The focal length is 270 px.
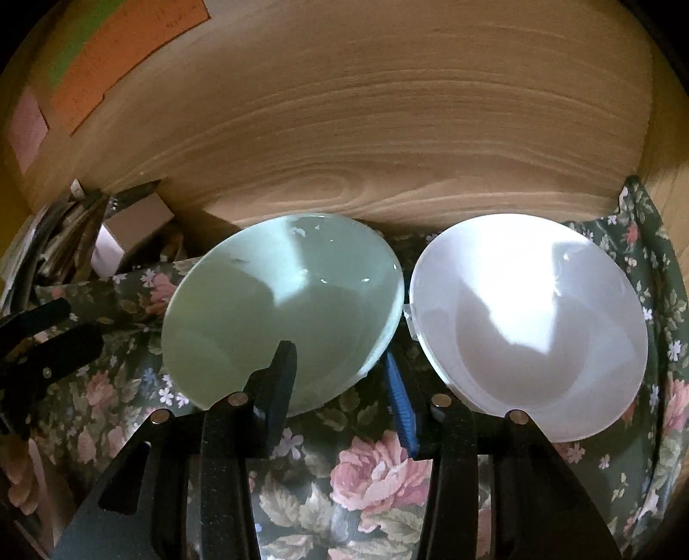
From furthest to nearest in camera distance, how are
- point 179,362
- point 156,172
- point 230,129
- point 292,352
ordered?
1. point 156,172
2. point 230,129
3. point 179,362
4. point 292,352

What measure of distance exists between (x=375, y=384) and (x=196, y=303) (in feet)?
0.424

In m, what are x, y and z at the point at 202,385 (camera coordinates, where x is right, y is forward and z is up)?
(-0.075, 0.128, -0.056)

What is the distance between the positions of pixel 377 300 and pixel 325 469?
0.100 m

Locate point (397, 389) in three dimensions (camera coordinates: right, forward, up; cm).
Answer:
(2.2, 9.0, -3.8)

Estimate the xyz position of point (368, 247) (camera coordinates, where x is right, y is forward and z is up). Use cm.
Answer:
(1.9, 16.1, 2.4)

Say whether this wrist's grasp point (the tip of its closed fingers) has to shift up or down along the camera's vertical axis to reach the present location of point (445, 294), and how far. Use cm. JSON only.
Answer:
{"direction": "up", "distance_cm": 3.1}

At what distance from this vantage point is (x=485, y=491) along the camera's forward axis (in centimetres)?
8.8

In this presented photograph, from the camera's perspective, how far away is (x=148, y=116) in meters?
0.135

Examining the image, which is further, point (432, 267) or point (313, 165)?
point (313, 165)

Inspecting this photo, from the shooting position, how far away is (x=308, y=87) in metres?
0.126

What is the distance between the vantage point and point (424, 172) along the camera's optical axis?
0.545 ft

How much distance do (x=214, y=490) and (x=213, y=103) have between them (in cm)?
20.0

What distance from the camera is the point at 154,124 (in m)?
0.141

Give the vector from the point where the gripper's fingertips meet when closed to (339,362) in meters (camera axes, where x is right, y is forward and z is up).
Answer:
(0.000, 0.023, -0.008)

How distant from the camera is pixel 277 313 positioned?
19.3cm

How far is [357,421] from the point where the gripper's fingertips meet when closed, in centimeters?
3.9

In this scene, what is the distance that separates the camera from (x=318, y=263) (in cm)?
19.1

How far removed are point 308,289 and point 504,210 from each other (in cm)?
16.7

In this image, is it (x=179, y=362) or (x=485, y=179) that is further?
(x=485, y=179)

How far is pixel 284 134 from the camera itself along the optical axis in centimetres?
15.4

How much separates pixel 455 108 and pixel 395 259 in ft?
0.339

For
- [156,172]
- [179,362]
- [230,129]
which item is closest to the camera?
[179,362]

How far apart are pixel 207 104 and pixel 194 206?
0.101 meters

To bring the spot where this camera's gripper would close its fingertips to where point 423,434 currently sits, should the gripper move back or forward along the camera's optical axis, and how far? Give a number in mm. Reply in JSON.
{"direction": "back", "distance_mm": 64}

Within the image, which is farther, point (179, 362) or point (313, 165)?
point (313, 165)

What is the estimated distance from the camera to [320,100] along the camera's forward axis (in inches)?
5.25
